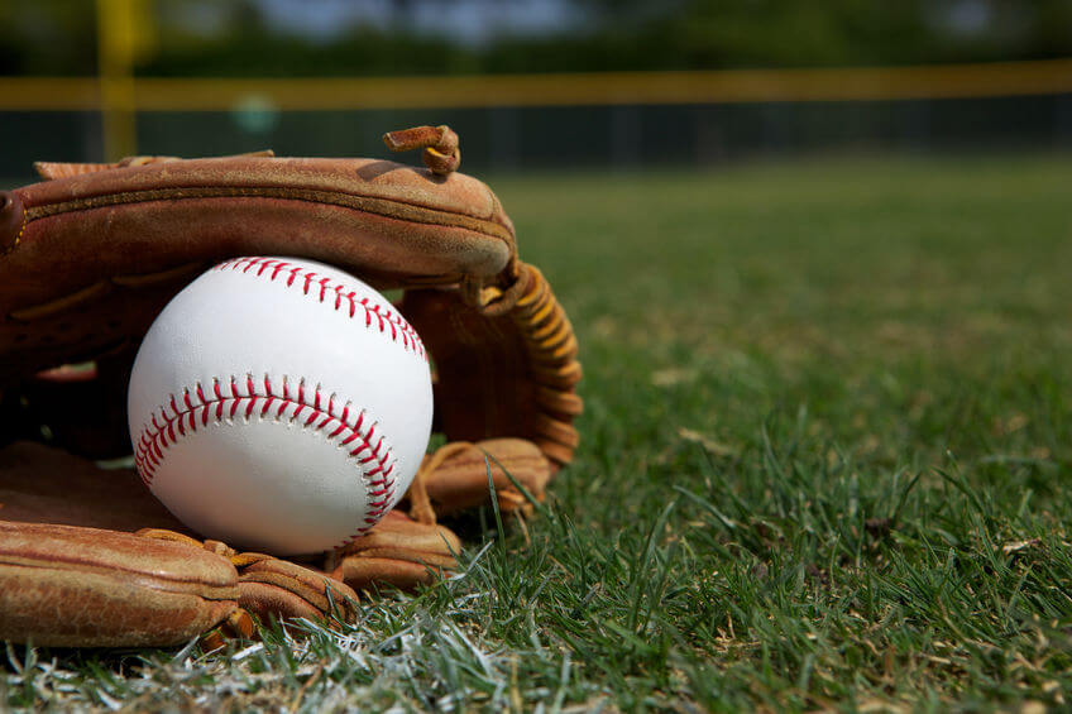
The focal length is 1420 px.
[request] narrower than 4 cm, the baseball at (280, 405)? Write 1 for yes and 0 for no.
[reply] 0
